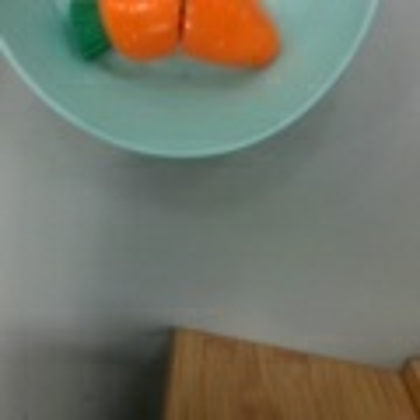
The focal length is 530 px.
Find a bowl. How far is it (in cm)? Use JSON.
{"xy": [176, 106], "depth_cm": 21.6}
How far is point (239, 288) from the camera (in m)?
0.28
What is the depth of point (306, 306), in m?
0.29
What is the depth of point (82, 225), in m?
0.27
